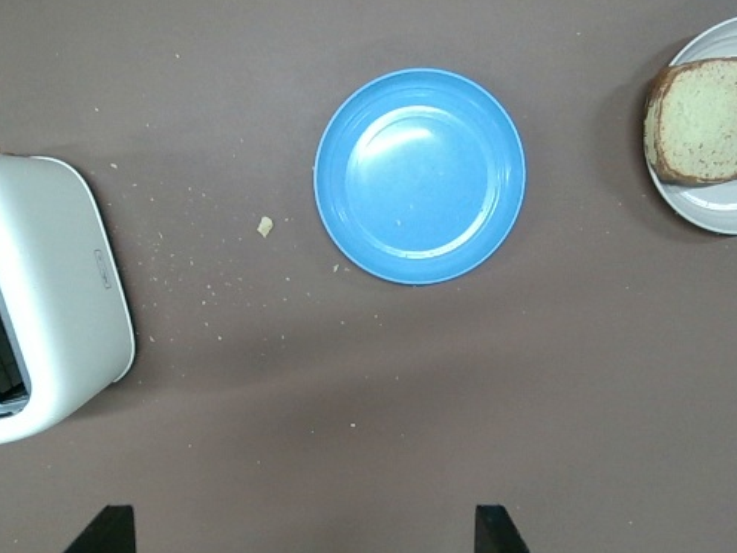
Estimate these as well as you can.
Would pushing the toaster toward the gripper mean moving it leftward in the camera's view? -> no
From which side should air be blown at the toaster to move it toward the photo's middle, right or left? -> left
